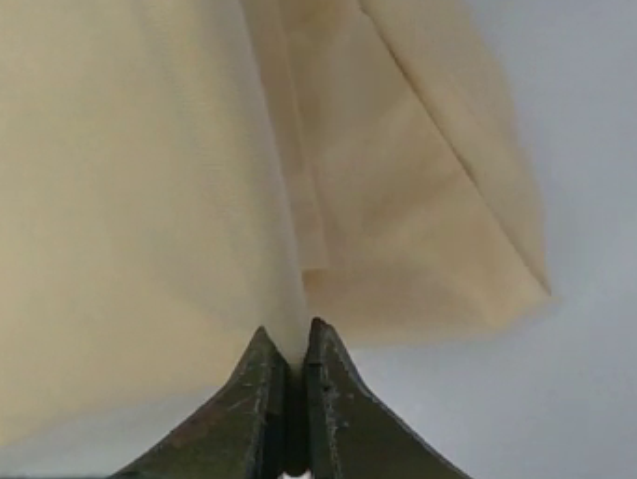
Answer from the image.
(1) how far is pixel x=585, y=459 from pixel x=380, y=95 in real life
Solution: 6.2 inches
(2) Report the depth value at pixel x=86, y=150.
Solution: 9.3 inches
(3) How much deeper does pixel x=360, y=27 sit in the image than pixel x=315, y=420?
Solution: 6.2 inches
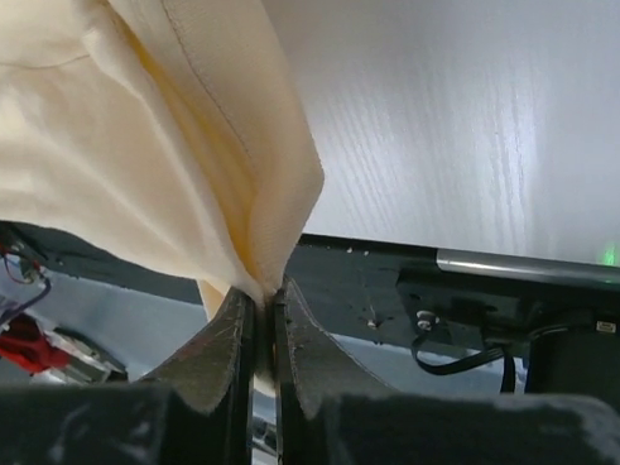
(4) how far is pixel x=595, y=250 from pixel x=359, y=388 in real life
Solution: 7.1 inches
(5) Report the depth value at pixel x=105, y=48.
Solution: 5.2 inches
